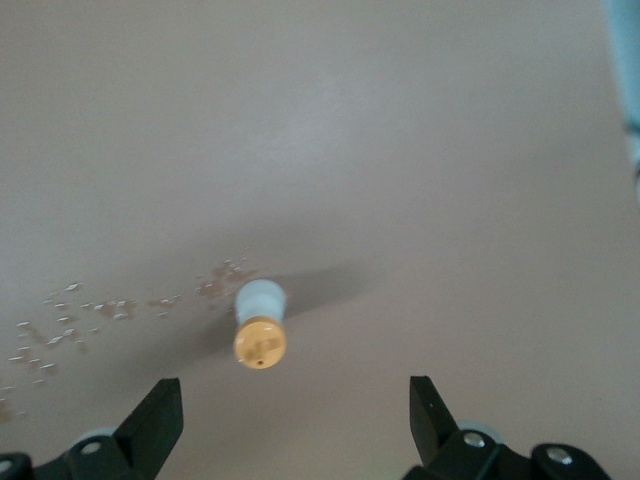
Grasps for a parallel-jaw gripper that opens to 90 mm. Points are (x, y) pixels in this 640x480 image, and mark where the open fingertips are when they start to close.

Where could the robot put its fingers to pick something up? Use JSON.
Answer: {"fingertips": [[228, 332], [292, 331]]}

